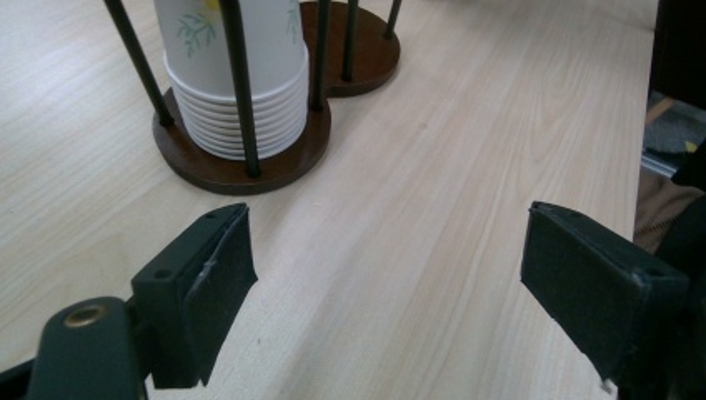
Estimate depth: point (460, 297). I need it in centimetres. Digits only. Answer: 19.0
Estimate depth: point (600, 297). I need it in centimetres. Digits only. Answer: 7.1
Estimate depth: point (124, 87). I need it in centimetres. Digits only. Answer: 23.9
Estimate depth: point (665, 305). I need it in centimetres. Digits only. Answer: 6.2
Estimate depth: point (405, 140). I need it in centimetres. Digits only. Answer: 24.4
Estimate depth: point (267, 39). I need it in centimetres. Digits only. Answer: 15.4
